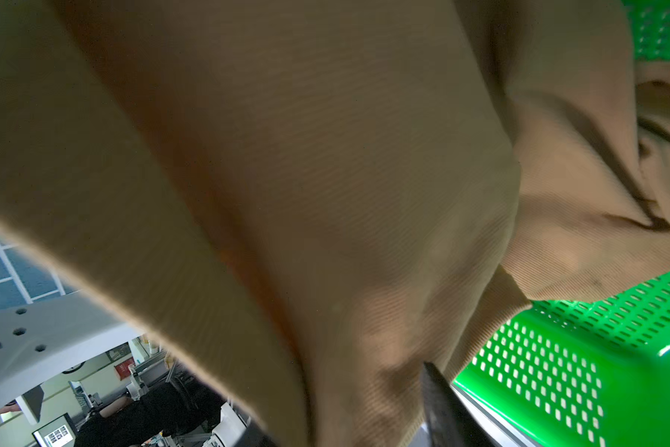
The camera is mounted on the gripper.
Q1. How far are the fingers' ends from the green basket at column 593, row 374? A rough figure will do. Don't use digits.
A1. two hundred forty-seven millimetres

